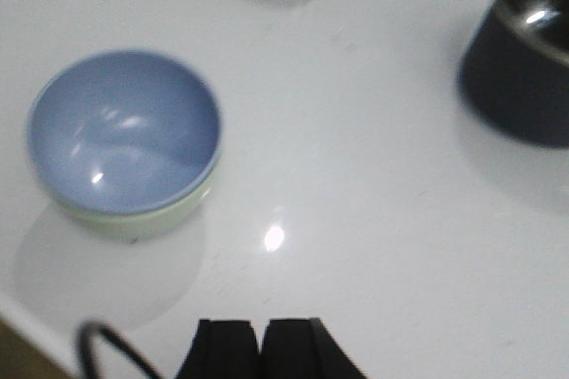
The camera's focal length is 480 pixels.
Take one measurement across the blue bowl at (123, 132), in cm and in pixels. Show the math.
Actual span ≈ 13.1 cm
Opposite edges: (27, 136), (219, 130)
Span in the image = √((219 − 27)² + (136 − 130)²) = 192 px
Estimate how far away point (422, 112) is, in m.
0.473
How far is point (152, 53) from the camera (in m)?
0.360
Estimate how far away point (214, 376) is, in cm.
9.0
